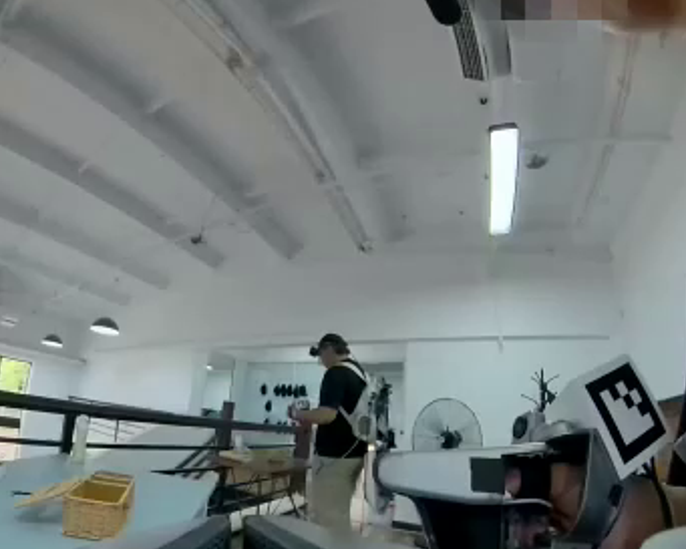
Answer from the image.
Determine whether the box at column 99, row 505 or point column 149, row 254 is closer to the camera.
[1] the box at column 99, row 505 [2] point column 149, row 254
[1] the box at column 99, row 505
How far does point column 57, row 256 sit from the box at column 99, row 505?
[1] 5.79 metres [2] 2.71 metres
[1] 5.79 metres
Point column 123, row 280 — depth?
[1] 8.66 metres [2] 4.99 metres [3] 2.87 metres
[2] 4.99 metres
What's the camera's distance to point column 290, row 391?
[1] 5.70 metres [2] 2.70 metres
[1] 5.70 metres
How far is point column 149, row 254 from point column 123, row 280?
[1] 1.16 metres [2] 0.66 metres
[1] 1.16 metres
